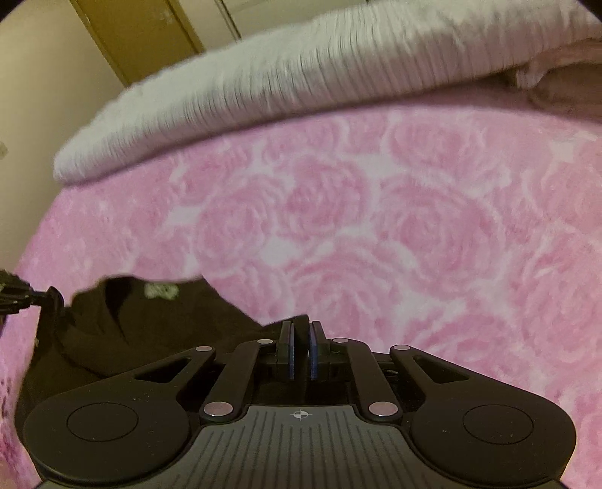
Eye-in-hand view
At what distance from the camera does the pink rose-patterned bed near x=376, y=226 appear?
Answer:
Approximately 25cm.
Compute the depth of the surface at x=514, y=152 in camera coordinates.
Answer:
Roughly 23cm from the viewpoint.
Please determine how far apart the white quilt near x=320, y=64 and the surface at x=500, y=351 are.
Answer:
The distance is about 42cm.
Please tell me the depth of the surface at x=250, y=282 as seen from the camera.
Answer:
Around 27cm.
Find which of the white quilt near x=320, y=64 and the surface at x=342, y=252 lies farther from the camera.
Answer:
The white quilt near x=320, y=64, I'd say.
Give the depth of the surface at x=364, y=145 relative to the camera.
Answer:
33cm, roughly.
